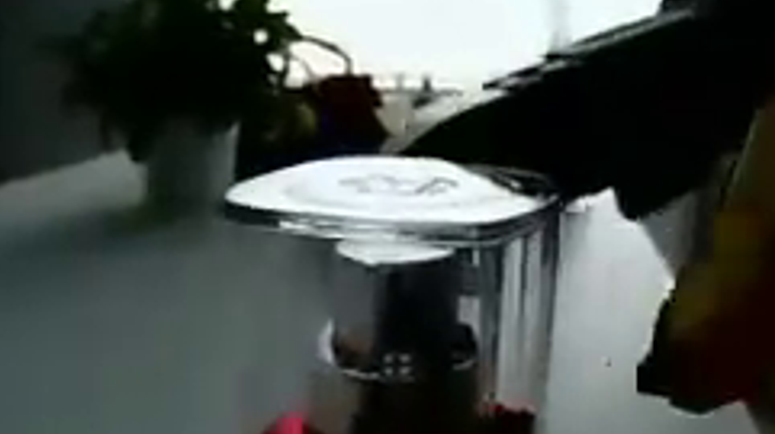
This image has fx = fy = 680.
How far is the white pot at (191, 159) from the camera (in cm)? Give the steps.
Physical size: about 11.5 cm
Opposite edges: (146, 168), (233, 168)
Size in pixels = 233 - 146 = 87 px
Depth = focal length * physical size / size in pixels = 680 * 11.5 / 87 = 89.9 cm
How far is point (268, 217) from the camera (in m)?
0.084
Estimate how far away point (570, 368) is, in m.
0.415
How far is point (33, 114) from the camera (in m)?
2.294
